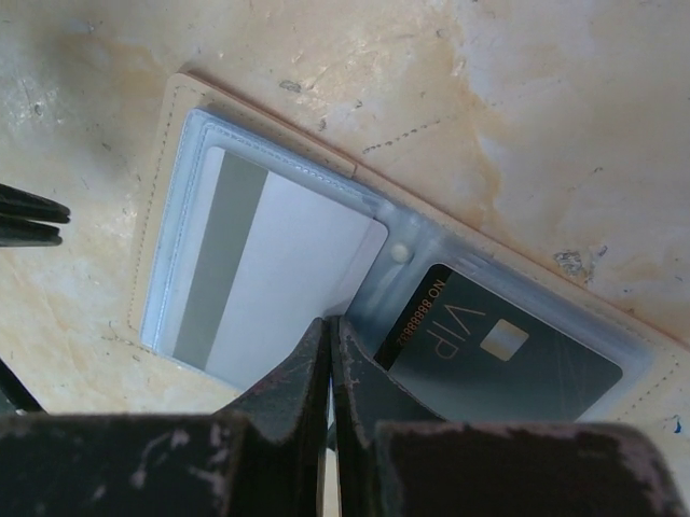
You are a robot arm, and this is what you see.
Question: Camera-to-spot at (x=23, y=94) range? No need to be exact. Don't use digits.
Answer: one hundred fifty-six millimetres

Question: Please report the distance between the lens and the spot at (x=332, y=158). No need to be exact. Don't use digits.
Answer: one hundred twenty-eight millimetres

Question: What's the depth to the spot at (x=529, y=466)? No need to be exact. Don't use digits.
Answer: thirty-one millimetres

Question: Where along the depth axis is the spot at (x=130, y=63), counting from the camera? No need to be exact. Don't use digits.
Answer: one hundred thirty-seven millimetres

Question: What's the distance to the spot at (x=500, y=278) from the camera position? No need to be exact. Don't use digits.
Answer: one hundred twenty-five millimetres

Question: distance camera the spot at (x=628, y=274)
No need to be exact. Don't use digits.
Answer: one hundred sixteen millimetres

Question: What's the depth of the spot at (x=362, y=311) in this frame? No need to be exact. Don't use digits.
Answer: one hundred forty-two millimetres

